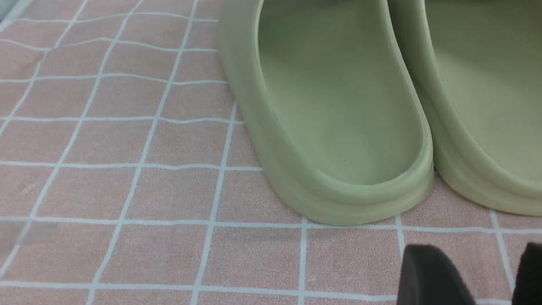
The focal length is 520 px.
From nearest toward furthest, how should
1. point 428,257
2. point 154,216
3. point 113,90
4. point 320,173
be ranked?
point 428,257 → point 320,173 → point 154,216 → point 113,90

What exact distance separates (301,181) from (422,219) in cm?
7.4

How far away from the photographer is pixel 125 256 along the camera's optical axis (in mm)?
292

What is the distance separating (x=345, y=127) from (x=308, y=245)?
0.085 metres

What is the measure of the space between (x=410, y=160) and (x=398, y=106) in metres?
0.035

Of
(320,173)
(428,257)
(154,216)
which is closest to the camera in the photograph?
(428,257)

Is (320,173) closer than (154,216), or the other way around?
(320,173)

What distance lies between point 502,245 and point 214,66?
25.3 centimetres

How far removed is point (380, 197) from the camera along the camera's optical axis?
0.275 meters

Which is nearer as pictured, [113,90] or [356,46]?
[356,46]

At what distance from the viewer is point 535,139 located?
324 mm

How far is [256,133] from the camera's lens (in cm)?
31.3

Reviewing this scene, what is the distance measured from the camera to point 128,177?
0.338m

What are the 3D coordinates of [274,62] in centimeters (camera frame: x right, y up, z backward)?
(0.3, 6.3, -36.7)

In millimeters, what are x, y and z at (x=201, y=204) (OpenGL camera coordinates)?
(-42, -31, -317)

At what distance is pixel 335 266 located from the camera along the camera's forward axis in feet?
0.912

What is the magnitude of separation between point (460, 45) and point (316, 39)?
100mm

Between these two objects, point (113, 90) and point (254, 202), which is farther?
point (113, 90)

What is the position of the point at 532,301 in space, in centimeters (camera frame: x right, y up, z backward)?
(5.4, -3.1, -10.8)

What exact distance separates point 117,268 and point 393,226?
15.4 centimetres

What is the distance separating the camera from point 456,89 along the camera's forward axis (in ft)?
1.149

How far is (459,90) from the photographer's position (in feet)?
1.148

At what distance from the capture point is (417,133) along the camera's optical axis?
298mm
